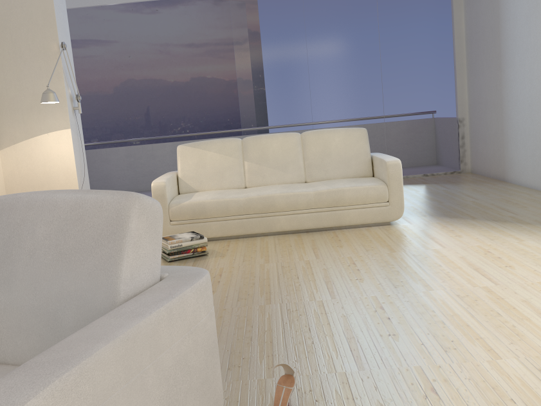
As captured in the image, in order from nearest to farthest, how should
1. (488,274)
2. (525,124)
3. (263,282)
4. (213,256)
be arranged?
(488,274), (263,282), (213,256), (525,124)

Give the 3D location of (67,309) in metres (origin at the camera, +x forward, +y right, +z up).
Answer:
(1.54, -0.55, -0.29)

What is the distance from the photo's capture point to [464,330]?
2575mm

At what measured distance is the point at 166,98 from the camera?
519 inches

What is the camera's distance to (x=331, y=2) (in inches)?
304

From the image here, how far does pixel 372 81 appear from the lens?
25.9 ft

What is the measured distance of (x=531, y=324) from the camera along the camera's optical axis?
8.46ft

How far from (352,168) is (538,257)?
2134 mm

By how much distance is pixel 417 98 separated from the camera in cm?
794

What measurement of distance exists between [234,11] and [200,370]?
270 inches

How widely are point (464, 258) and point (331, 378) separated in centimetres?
186

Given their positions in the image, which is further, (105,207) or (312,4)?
(312,4)

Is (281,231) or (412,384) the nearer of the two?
(412,384)

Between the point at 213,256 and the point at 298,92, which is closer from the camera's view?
the point at 213,256

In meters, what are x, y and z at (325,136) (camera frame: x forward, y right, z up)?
(5.49, 0.53, 0.64)

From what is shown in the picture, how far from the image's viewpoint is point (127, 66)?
41.0 ft

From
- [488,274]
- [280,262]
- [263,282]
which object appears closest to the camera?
[488,274]

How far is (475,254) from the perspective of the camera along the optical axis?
3809 millimetres

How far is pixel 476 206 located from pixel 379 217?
3.85 ft

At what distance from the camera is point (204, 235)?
495cm

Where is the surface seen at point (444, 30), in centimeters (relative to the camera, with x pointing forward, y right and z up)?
(780, 236, 235)

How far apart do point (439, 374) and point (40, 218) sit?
1.53m

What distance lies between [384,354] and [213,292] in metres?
1.35
